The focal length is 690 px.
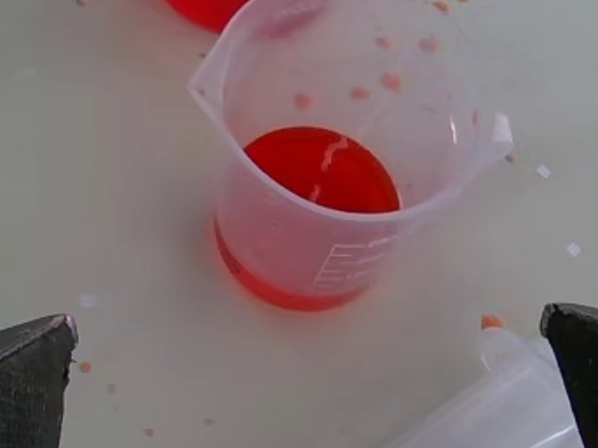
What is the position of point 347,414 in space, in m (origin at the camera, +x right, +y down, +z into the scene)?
(0.017, 0.065, 0.233)

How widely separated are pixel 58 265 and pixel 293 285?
3.39 inches

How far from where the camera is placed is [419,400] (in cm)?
23.8

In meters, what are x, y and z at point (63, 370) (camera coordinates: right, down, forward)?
(-0.033, 0.021, 0.095)

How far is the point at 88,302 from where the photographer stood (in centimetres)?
24.1

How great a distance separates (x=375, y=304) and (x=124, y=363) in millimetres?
93

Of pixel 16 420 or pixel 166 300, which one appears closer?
pixel 16 420

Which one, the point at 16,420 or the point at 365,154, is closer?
the point at 16,420

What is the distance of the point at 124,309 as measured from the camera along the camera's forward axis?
0.794ft

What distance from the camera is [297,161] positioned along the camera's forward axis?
0.780 ft

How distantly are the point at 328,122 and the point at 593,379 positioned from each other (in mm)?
167

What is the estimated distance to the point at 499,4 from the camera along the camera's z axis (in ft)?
1.10

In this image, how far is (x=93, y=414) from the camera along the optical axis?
22.5cm

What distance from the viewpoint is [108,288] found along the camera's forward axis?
0.24 meters

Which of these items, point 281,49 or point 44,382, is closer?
point 44,382

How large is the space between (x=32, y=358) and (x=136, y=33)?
236mm

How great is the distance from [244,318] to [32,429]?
0.552 feet

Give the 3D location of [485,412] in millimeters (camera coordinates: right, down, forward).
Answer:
(64, 65, 237)

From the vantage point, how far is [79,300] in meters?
0.24

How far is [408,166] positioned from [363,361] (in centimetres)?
7.0

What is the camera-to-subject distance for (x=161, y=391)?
23.2 cm
